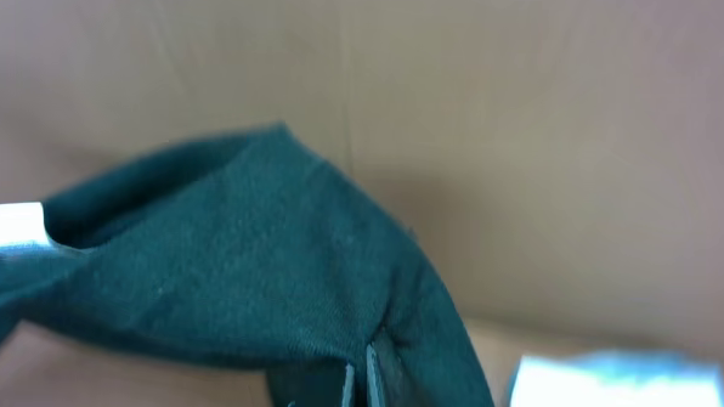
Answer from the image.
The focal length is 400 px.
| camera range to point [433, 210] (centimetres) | 41.2 |
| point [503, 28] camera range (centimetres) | 25.5 |
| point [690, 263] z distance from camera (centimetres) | 40.0 |
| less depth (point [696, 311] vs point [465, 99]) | point [465, 99] |
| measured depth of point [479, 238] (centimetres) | 43.2 |
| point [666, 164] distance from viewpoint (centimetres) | 31.4 |
